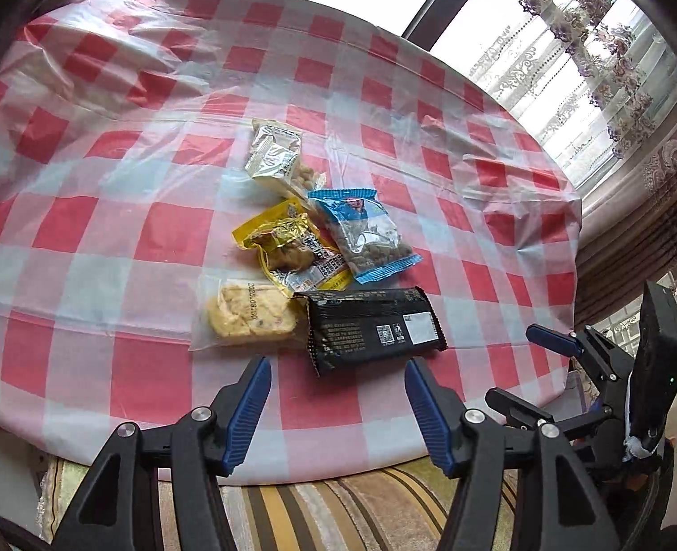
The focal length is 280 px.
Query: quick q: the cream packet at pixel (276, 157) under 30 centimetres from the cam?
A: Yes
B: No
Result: A
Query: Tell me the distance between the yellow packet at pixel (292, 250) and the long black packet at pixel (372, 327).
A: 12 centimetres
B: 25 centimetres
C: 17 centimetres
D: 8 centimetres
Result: D
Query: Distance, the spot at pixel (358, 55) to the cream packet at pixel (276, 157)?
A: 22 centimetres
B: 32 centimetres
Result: B
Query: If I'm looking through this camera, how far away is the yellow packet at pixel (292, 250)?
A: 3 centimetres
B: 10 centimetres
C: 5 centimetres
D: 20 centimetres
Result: D
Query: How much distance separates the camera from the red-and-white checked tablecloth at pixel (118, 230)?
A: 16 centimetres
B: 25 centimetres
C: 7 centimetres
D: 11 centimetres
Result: A
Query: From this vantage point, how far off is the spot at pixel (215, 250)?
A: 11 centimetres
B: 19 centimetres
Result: B
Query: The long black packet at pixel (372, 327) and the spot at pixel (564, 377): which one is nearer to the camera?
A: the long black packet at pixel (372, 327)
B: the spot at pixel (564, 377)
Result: A
